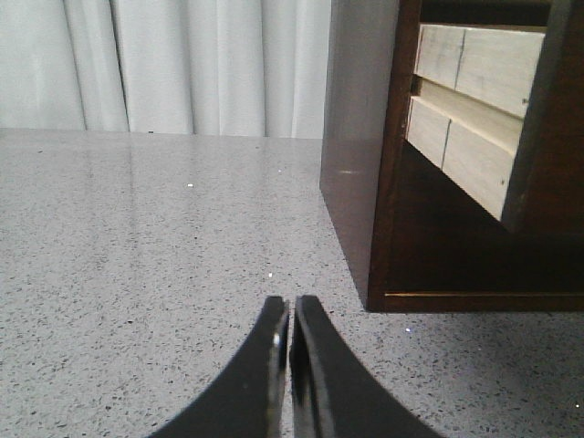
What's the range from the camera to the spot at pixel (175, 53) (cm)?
70.8 centimeters

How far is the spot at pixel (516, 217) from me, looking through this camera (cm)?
14.8 centimeters

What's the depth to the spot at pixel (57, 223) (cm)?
41.2 centimeters

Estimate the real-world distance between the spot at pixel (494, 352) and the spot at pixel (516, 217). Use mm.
148 millimeters

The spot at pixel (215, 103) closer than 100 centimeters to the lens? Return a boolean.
true

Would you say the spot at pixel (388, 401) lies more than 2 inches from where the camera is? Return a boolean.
true

